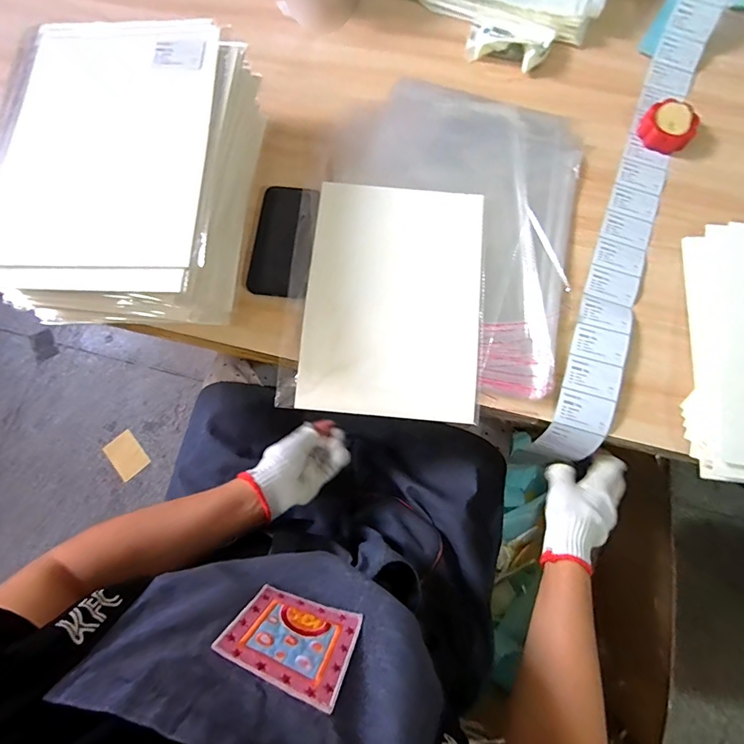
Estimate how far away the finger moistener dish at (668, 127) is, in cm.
54.9
